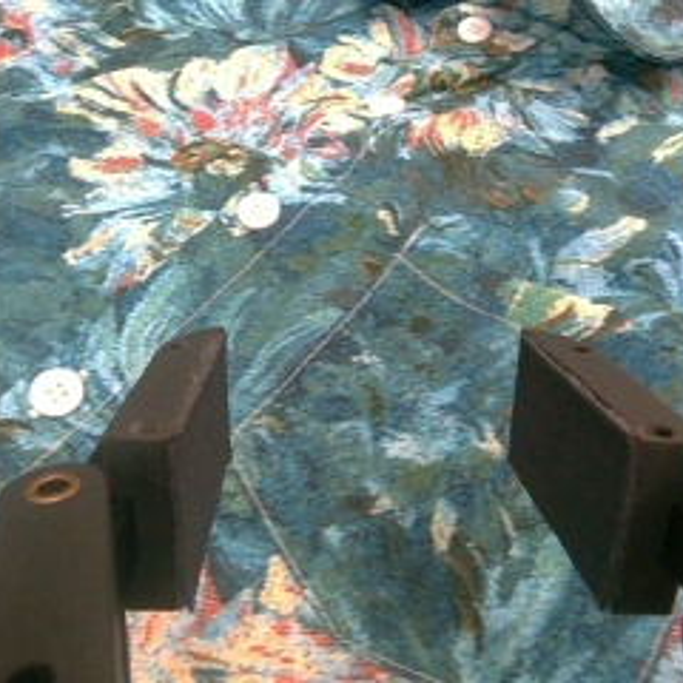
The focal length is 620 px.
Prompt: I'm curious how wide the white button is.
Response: Around 15 mm.

